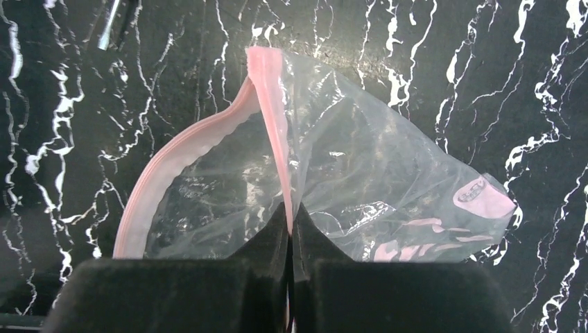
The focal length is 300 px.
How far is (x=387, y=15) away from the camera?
27.9 cm

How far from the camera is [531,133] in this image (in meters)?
0.323

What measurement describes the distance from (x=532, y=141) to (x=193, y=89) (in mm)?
361

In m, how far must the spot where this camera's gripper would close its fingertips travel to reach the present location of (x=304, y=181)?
0.160

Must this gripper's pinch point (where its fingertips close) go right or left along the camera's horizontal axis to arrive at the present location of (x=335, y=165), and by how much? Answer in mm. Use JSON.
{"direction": "right", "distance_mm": 45}

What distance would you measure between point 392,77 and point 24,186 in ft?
1.266

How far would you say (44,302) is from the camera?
1.116ft

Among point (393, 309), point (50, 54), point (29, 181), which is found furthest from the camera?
point (29, 181)

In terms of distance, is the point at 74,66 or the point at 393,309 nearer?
the point at 393,309

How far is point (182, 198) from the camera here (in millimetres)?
312

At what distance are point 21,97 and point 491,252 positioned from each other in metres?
0.531

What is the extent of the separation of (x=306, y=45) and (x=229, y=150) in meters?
0.126

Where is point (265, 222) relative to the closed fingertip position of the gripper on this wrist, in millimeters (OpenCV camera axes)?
(-30, 38, 176)

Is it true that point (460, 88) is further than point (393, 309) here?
Yes

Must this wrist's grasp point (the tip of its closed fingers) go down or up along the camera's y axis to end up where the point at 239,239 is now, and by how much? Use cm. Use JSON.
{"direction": "down", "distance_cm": 5.7}

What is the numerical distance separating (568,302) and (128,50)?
0.598 metres

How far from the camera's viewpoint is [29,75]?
27.3cm

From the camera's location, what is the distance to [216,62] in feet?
0.923

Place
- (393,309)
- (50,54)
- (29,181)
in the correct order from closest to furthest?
(393,309), (50,54), (29,181)

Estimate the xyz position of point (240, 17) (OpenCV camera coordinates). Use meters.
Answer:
(-0.049, -0.138, 0.272)

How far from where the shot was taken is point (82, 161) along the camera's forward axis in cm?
29.8

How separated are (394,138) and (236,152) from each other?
163mm

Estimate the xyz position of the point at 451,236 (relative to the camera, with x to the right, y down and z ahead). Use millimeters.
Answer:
(181, 76, 343)

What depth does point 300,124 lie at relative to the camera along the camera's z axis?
297mm

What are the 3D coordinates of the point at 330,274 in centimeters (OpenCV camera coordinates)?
(0.4, 1.2, 3.4)

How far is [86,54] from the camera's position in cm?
27.1
